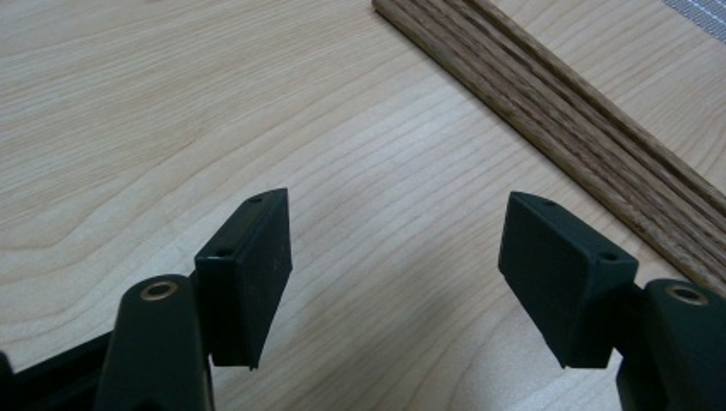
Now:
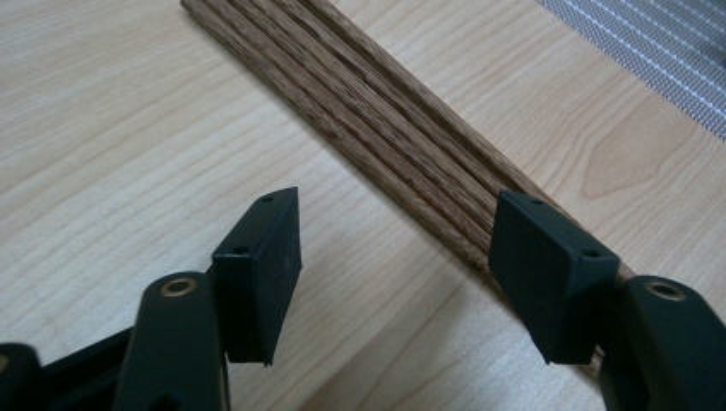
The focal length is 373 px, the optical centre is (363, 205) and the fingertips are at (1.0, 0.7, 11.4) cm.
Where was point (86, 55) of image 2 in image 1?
[299, 40]
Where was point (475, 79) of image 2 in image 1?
[622, 76]
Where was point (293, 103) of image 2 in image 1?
[473, 86]
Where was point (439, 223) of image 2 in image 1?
[606, 189]
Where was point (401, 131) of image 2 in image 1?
[566, 114]
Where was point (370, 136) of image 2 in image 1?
[541, 116]
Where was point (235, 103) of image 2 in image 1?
[420, 84]
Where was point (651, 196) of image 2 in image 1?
out of view
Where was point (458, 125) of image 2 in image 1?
[615, 112]
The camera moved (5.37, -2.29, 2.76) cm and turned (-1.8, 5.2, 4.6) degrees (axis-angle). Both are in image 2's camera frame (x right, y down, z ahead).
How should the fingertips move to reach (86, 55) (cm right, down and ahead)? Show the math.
In image 1: (299, 40)
Lens distortion: small
Without the rotation = (299, 40) rotated by (1.8, -5.2, -4.6) degrees = (248, 29)
Disparity in x = 248 - 86 = 162 px
Pixels from centre = 248 - 363 = -115 px
Depth = (focal length * move right - pixels from centre * move ahead) / disparity = (373 * 5.37 - (-115) * 2.76) / 162 = (2003.01 - (-317.4)) / 162 = 2320.41 / 162 = 14.3 cm
Right of the camera = (x - centre x) * depth / focal length = (86 - 363) * 14.3 / 373 = -10.6 cm
Down from the camera = (y - centre y) * depth / focal length = (55 - 205) * 14.3 / 373 = -5.8 cm
Offset = (right, down, depth) - fingertips = (-10.6, -5.8, 14.3) - (1.0, 0.7, 11.4) = (-11.6, -6.5, 2.9) cm
Between the fingers? no
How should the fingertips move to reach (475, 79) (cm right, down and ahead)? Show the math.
In image 1: (622, 76)
Lens distortion: small
Without the rotation = (622, 76) rotated by (1.8, -5.2, -4.6) degrees = (567, 52)
Disparity in x = 567 - 475 = 92 px
Pixels from centre = 567 - 363 = 204 px
Depth = (focal length * move right - pixels from centre * move ahead) / disparity = (373 * 5.37 - 204 * 2.76) / 92 = (2003.01 - 563.04) / 92 = 1439.97 / 92 = 15.7 cm
Right of the camera = (x - centre x) * depth / focal length = (475 - 363) * 15.7 / 373 = 4.7 cm
Down from the camera = (y - centre y) * depth / focal length = (79 - 205) * 15.7 / 373 = -5.3 cm
Offset = (right, down, depth) - fingertips = (4.7, -5.3, 15.7) - (1.0, 0.7, 11.4) = (3.7, -6.0, 4.3) cm
Between the fingers? no
